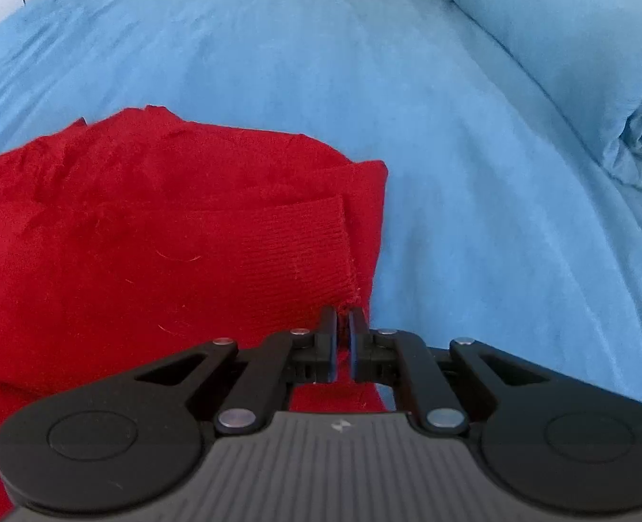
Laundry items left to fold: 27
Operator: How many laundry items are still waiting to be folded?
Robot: There are 27 laundry items left to fold.
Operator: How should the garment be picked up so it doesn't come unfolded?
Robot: Support it from underneath.
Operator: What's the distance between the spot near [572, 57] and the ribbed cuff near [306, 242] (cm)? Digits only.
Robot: 35.7
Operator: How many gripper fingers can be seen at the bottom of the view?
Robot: There are two gripper fingers.
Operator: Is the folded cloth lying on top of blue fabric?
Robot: Yes, it is.
